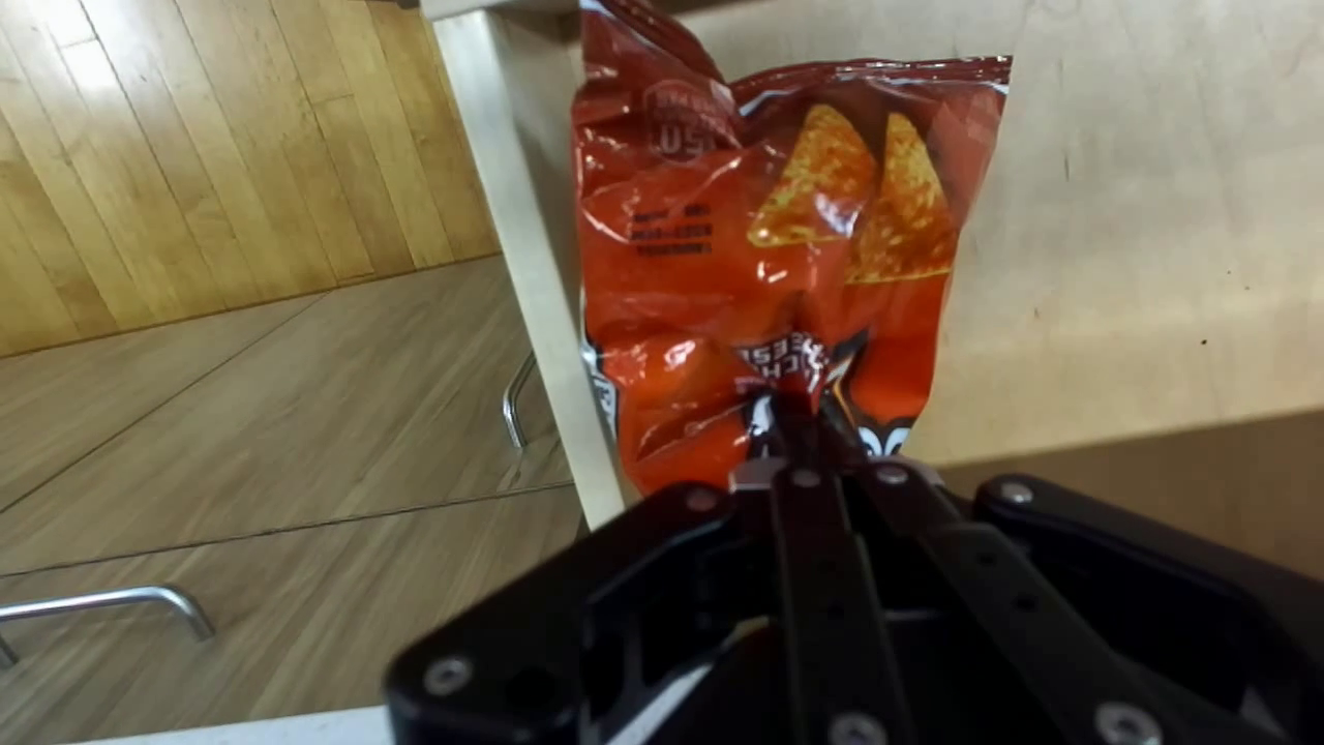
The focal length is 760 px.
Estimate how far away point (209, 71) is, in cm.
94.7
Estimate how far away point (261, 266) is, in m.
1.044
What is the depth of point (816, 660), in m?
0.079
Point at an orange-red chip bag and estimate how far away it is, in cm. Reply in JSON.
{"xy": [779, 184], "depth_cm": 14.3}
